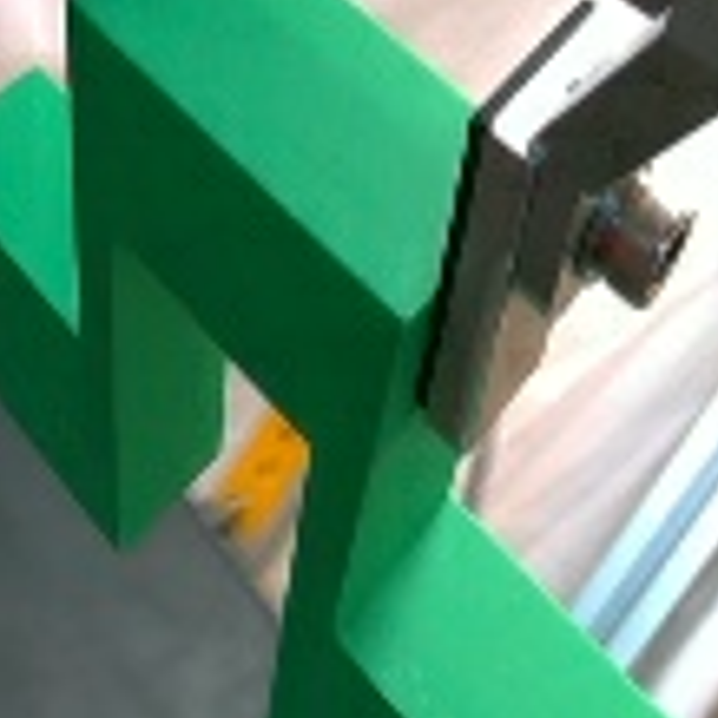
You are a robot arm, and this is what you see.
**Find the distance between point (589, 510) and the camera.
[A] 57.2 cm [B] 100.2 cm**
A

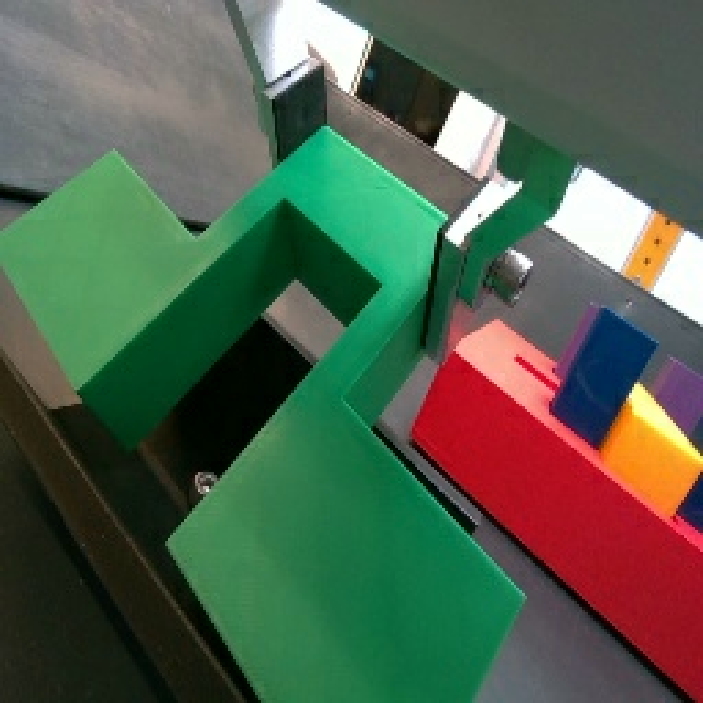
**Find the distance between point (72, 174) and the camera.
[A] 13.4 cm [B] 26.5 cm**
B

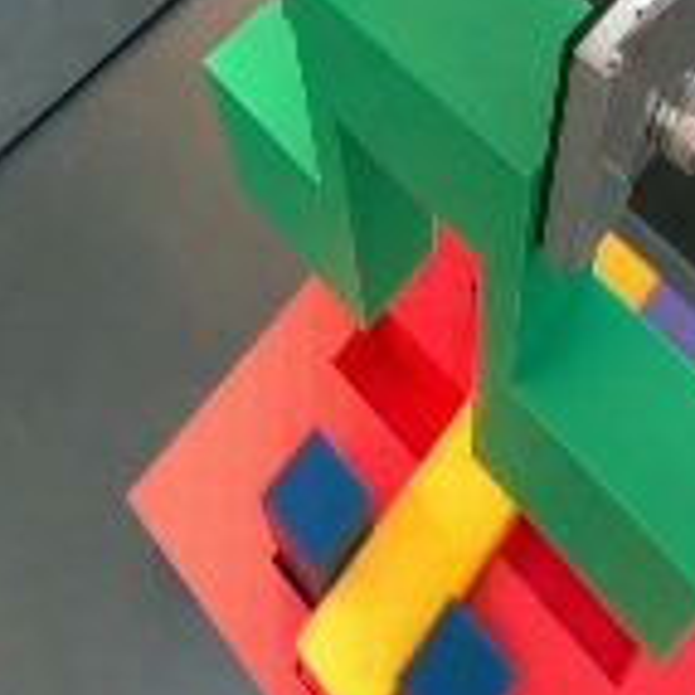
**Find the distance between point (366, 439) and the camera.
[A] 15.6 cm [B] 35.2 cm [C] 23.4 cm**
B

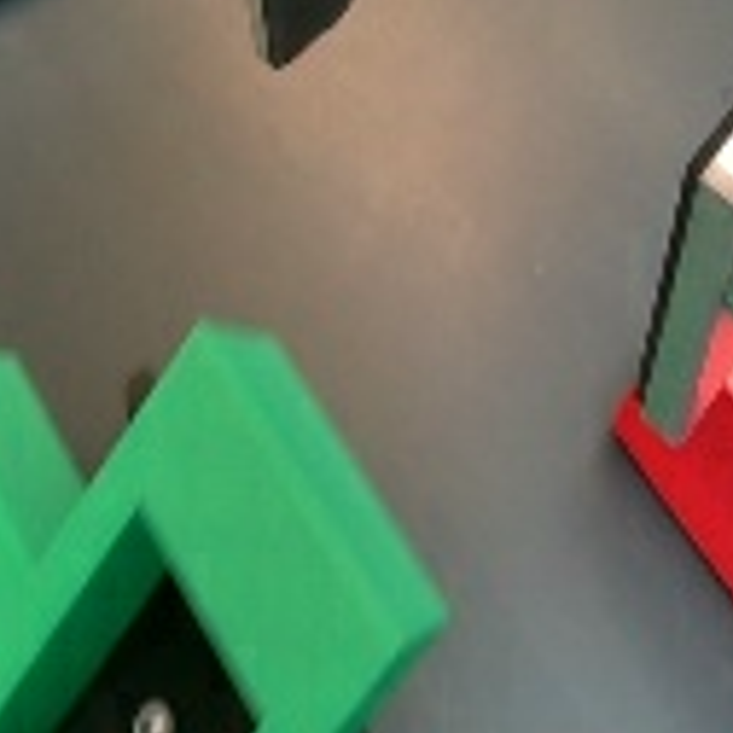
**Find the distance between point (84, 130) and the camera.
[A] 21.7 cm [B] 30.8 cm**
B

